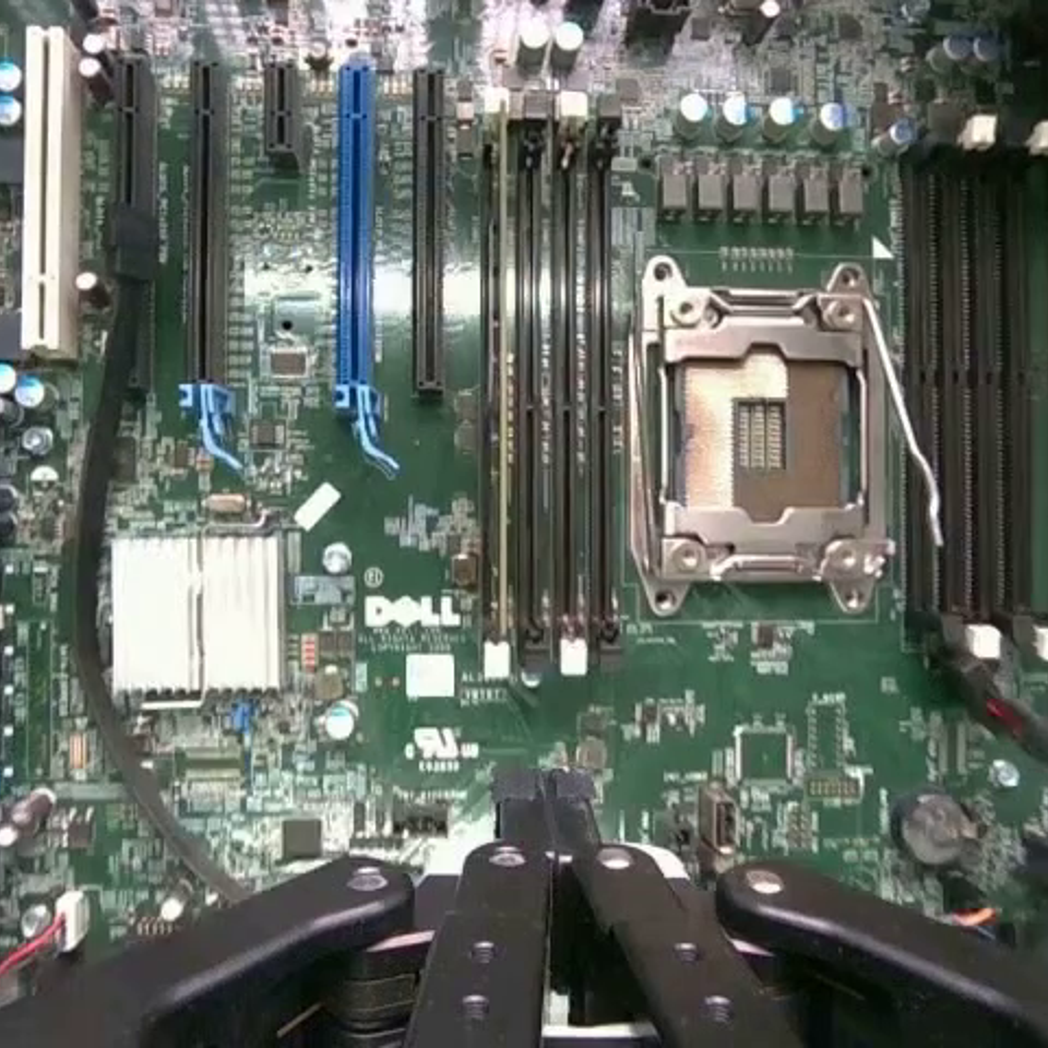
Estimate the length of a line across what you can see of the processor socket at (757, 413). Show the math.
Actual size ≈ 8.3 cm
Edges: (754, 290), (762, 581)
Size in pixels = √((762 - 754)² + (581 - 290)²) = 291 px
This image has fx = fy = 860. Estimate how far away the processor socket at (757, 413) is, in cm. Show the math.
Distance from the camera = focal length × actual size / size in pixels = 860 × 8.3 / 291 = 24.5 cm
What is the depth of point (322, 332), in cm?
24.2
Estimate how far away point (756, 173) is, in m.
0.250
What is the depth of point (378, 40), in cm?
24.4
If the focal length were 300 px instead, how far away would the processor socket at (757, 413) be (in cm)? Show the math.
Distance from the camera = focal length × actual size / size in pixels = 300 × 8.3 / 291 = 8.6 cm
